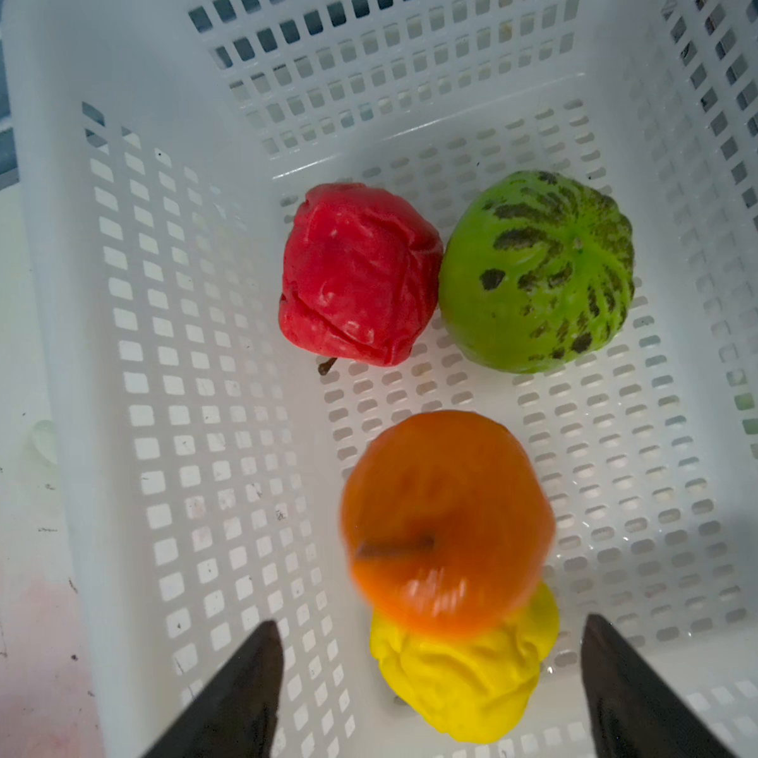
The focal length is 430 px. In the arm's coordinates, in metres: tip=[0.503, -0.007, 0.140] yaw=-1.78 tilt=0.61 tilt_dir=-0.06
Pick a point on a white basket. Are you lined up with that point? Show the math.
White basket: at (57, 327)
Spot straight below the gripper: (444, 533)
Offset right in the picture: about -0.112 m
Offset up in the picture: about 0.071 m
Picture right, in the arm's axes = (cos(yaw), sin(yaw)) = (cos(-1.78), sin(-1.78)) = (-0.208, -0.978)
Picture up, in the arm's axes = (-sin(yaw), cos(yaw)) = (0.978, -0.208)
Move = offset right * picture right + offset up * picture up = -0.112 * (-0.208, -0.978) + 0.071 * (0.978, -0.208) = (0.093, 0.095) m
Target = tip + move = (0.503, -0.007) + (0.093, 0.095) = (0.596, 0.088) m
Length of the move = sqrt(0.093^2 + 0.095^2) = 0.133 m
Lined up (within 0.02 m)? 0.133 >= 0.02, so no
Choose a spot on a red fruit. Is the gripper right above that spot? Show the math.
Red fruit: at (356, 276)
Spot straight below the gripper: (444, 533)
Offset right in the picture: about -0.030 m
Offset up in the picture: about 0.099 m
Picture right, in the arm's axes = (cos(yaw), sin(yaw)) = (cos(-1.78), sin(-1.78)) = (-0.208, -0.978)
Picture up, in the arm's axes = (-sin(yaw), cos(yaw)) = (0.978, -0.208)
Move = offset right * picture right + offset up * picture up = -0.030 * (-0.208, -0.978) + 0.099 * (0.978, -0.208) = (0.103, 0.009) m
Target = tip + move = (0.503, -0.007) + (0.103, 0.009) = (0.606, 0.002) m
Length of the move = sqrt(0.103^2 + 0.009^2) = 0.103 m
Lined up (within 0.02 m)? 0.103 >= 0.02, so no
